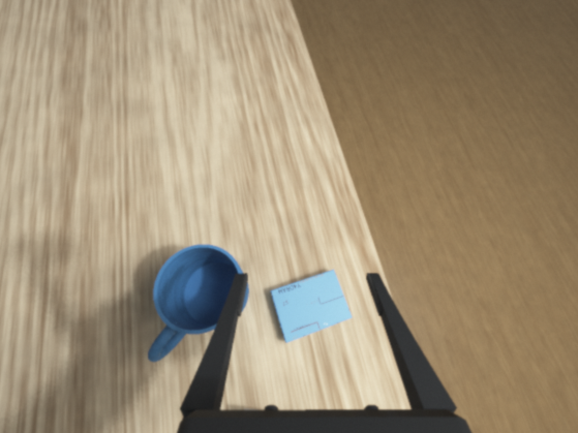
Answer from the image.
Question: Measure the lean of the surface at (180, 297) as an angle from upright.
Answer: About 2 degrees.

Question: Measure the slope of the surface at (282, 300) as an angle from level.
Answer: About 0 degrees.

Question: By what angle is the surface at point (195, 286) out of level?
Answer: About 0 degrees.

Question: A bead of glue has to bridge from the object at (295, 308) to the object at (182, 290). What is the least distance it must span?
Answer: About 1.0 inches.

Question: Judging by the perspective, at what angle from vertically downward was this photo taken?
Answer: About 20 degrees.

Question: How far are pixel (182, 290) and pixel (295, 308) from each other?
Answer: About 5.0 inches.

